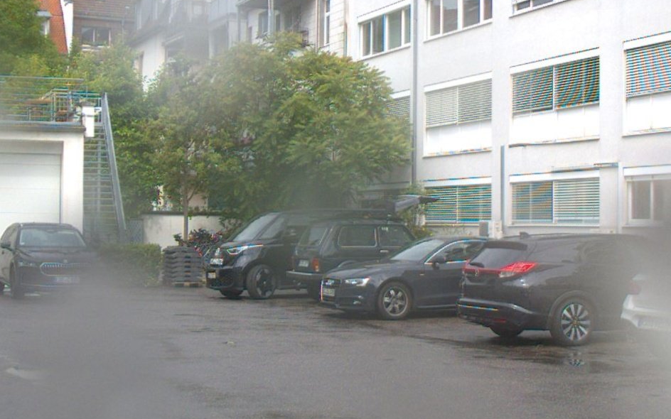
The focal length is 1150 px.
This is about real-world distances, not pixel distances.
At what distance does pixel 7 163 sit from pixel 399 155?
1232 cm

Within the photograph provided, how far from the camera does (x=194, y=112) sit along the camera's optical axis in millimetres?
36540

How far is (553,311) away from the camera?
15.3 m

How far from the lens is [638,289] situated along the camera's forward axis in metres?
13.4

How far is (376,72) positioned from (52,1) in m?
41.5

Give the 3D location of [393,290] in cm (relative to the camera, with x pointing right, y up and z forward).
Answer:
(98, -133, 1967)

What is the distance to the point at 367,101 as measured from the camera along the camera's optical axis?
38446 mm

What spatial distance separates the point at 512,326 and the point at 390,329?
116 inches

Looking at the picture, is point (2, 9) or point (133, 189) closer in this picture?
point (133, 189)

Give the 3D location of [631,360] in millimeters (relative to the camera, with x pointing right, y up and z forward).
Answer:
(3460, -1682, 13547)

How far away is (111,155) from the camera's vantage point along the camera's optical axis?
4079cm

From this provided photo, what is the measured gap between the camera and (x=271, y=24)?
1811 inches

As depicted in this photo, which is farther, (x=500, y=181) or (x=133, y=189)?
(x=133, y=189)

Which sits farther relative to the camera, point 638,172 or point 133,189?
point 133,189

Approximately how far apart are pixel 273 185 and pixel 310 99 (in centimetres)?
313

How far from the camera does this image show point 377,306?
19.5 meters

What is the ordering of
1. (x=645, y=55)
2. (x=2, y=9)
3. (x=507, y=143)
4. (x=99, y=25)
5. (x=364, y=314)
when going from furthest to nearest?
1. (x=99, y=25)
2. (x=2, y=9)
3. (x=507, y=143)
4. (x=645, y=55)
5. (x=364, y=314)

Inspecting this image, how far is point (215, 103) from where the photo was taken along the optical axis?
122 feet

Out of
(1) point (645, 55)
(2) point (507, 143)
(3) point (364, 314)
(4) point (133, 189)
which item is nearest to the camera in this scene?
(3) point (364, 314)

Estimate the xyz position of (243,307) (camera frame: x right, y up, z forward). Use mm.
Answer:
(-1732, -1759, 21535)

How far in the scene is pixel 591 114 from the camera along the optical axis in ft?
102

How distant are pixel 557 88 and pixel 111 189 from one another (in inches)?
642

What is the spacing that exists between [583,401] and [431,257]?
942 cm
